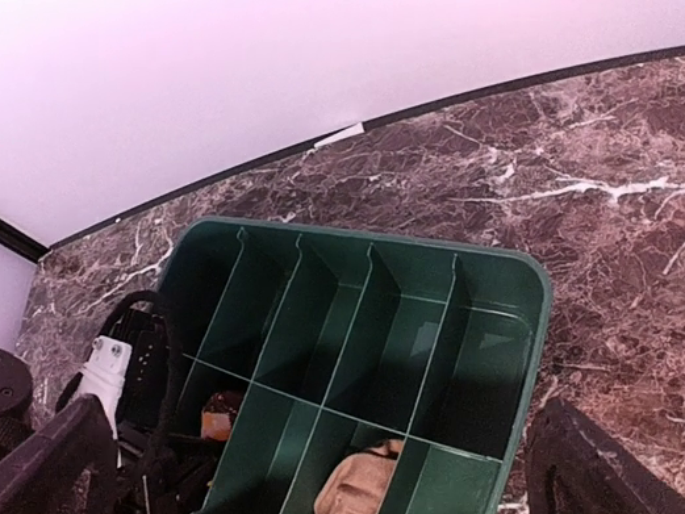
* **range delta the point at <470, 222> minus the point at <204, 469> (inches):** 4
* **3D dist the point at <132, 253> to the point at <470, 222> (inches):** 17
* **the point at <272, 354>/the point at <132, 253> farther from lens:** point at <132, 253>
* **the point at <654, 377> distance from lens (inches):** 10
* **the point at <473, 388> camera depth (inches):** 12
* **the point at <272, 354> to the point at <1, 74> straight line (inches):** 18
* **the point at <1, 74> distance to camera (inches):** 15
